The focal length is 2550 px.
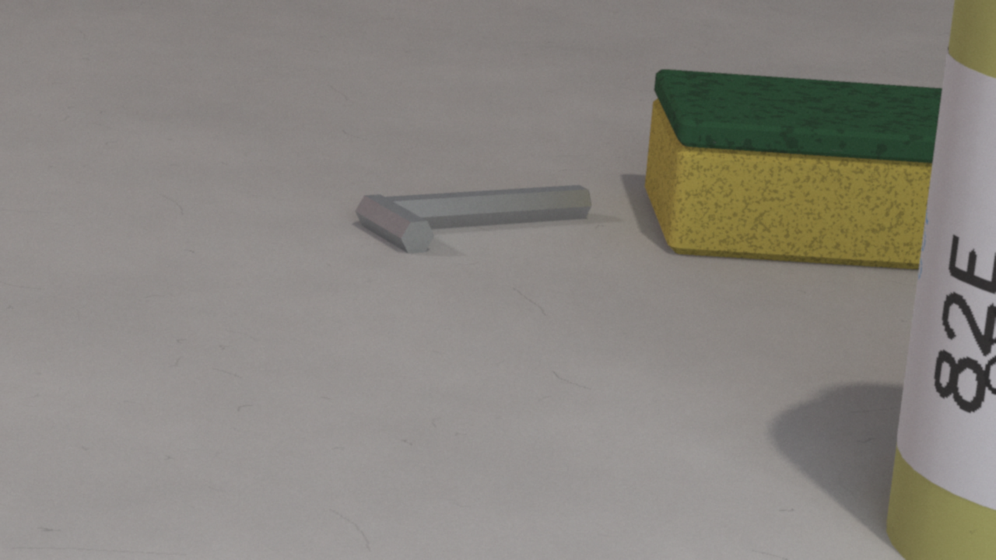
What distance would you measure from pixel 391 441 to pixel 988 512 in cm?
10.7

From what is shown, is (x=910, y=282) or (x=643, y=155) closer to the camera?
(x=910, y=282)

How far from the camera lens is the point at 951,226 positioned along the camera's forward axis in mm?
391

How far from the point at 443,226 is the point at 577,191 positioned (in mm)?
35

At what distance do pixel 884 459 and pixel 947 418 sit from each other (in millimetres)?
59

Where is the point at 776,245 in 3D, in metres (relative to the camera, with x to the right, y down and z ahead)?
(0.062, -0.008, 0.571)

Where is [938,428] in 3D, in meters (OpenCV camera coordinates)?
(0.068, 0.023, 0.397)

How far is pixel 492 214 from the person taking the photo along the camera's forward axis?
1.907 ft

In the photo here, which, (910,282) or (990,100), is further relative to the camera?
(910,282)

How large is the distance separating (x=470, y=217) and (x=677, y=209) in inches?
1.87

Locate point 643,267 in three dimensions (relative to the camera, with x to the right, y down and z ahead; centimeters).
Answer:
(3.2, -0.3, 56.0)

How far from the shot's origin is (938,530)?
1.308ft

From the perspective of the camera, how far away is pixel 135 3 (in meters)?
0.809

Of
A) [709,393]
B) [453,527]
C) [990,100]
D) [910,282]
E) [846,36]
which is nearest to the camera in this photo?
[990,100]

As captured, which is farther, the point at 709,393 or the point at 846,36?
the point at 846,36

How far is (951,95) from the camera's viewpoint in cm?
39.2

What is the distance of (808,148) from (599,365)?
100mm

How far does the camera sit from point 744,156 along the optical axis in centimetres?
56.6

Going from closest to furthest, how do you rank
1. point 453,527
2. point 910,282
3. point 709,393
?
point 453,527 → point 709,393 → point 910,282

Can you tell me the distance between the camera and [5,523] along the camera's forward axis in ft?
1.287

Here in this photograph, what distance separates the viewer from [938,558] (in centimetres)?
39.9

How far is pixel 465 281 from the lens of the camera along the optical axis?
538 mm

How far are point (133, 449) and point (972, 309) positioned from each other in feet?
0.462
